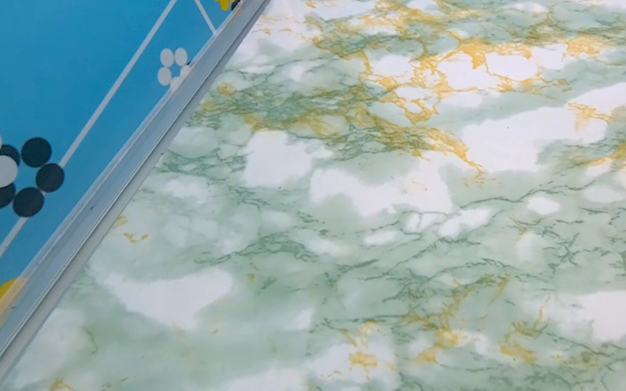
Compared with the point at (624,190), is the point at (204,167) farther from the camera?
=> yes
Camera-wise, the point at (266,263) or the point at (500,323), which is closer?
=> point at (500,323)
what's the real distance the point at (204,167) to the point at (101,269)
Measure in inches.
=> 2.8
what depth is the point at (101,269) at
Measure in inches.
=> 11.5
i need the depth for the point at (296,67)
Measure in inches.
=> 13.6
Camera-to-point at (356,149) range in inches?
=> 11.4
